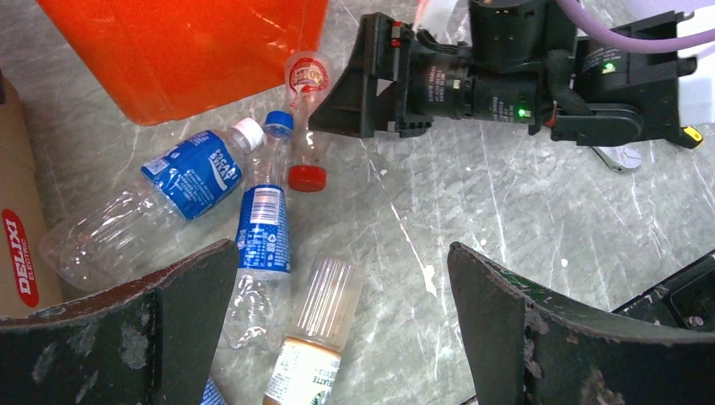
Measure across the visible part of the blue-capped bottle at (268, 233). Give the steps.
Actual span ≈ 22.8 cm
Edges: (251, 345), (287, 113)
Apparent span = √((287 − 251)² + (345 − 113)²) = 235 px
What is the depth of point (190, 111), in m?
0.402
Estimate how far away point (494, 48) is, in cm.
25.0
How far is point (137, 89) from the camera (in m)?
0.338
